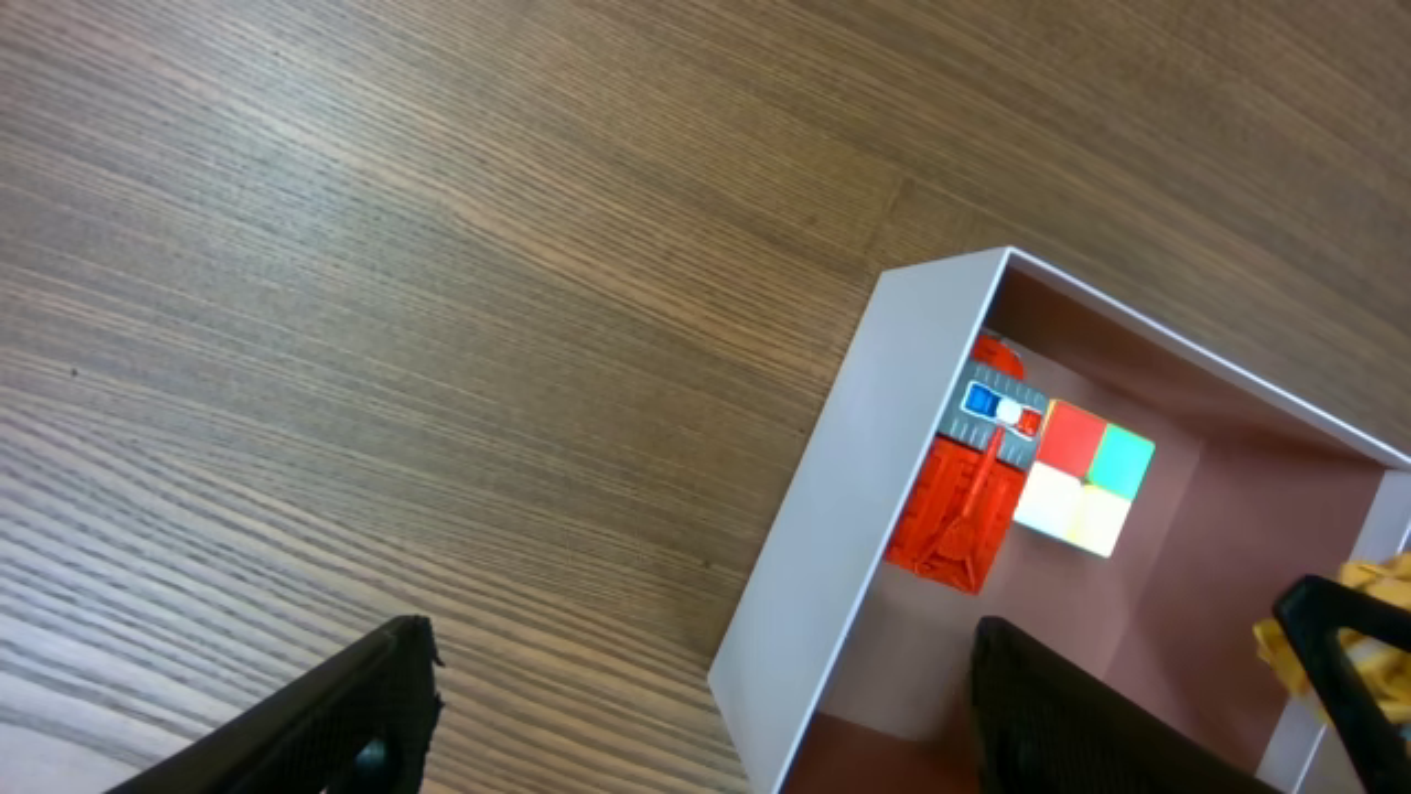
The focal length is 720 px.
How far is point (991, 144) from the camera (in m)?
0.310
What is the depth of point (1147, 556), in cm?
34.1
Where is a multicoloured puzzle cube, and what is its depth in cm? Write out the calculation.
Position in the image: (1094, 455)
Opposite edges: (1058, 537), (1104, 422)
Apparent size = √((1104 − 1058)² + (537 − 422)²) = 124 px
True size ≈ 4.7 cm
Distance = focal length × true size / apparent size = 720 × 4.7 / 124 = 27.3 cm
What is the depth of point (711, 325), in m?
0.293
